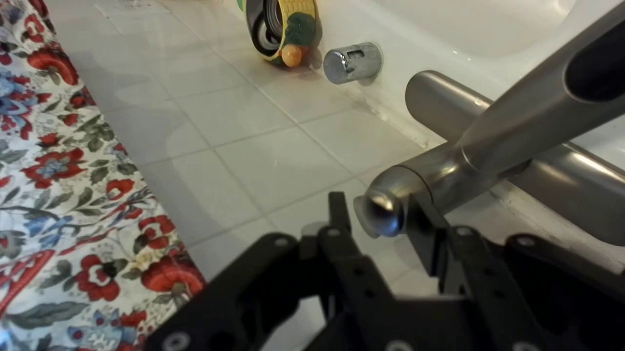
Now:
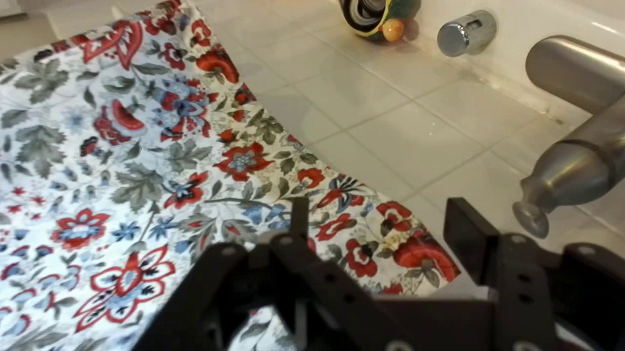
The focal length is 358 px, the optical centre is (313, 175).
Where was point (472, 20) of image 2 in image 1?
[354, 49]
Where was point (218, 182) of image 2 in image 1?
[17, 188]
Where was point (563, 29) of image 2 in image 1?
[433, 64]
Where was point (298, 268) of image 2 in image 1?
on the gripper
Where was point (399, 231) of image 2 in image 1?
[153, 249]
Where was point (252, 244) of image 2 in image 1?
[7, 259]
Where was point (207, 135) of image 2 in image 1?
[25, 137]
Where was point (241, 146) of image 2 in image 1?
[60, 151]
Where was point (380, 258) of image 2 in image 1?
[126, 279]
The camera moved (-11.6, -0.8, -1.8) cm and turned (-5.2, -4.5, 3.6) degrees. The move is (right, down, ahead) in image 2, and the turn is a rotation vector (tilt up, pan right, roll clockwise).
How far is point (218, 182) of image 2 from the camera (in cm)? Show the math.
In image 1: (17, 188)
Lens distortion: small
Without the rotation = (17, 188) rotated by (5.2, 4.5, -3.6) degrees = (62, 172)
Parallax in x = 62 - 218 = -156 px
Pixels from centre = 62 - 313 = -251 px
Depth = (focal length × move right - pixels from centre × move ahead) / parallax = (358 × (-11.6) - (-251) × (-1.8)) / (-156) = (-4152.8 - 451.8) / (-156) = -4604.6 / (-156) = 29.5 cm
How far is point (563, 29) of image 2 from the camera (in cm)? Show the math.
In image 1: (433, 64)
Lens distortion: small
Without the rotation = (433, 64) rotated by (5.2, 4.5, -3.6) degrees = (461, 14)
Parallax in x = 461 - 563 = -102 px
Pixels from centre = 461 - 313 = 148 px
Depth = (focal length × move right - pixels from centre × move ahead) / parallax = (358 × (-11.6) - 148 × (-1.8)) / (-102) = (-4152.8 - (-266.4)) / (-102) = -3886.4 / (-102) = 38.1 cm
